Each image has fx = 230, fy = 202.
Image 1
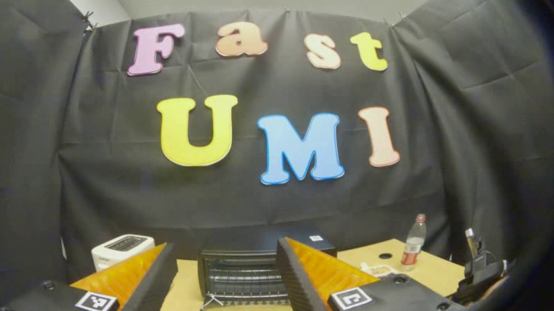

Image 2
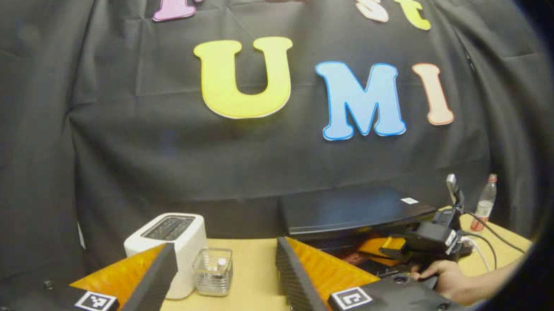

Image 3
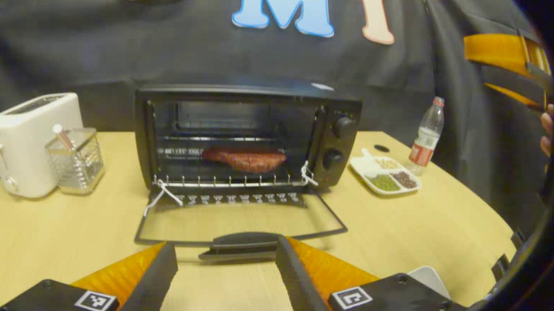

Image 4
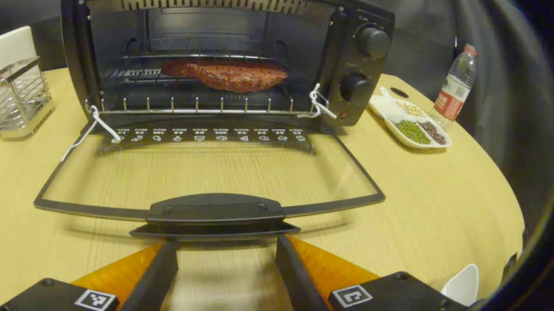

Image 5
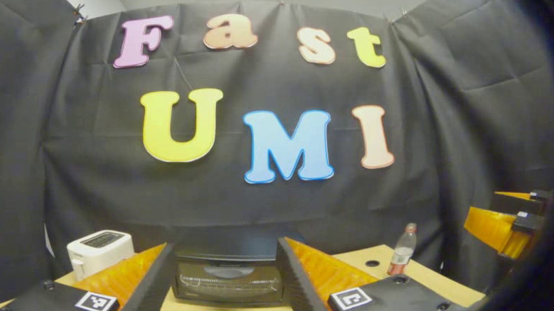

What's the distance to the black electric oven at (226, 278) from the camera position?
0.491 m
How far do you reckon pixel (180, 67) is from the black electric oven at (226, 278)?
0.949 m
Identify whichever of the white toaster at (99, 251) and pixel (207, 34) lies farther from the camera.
pixel (207, 34)
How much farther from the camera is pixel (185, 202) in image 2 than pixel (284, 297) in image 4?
0.563 m
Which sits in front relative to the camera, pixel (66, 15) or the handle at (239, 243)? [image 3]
the handle at (239, 243)
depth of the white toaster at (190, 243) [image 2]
0.423 m
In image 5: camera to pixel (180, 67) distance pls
0.880 m
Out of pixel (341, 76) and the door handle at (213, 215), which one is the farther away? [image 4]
pixel (341, 76)
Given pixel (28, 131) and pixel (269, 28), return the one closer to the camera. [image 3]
pixel (28, 131)
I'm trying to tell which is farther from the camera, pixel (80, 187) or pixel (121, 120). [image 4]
pixel (121, 120)
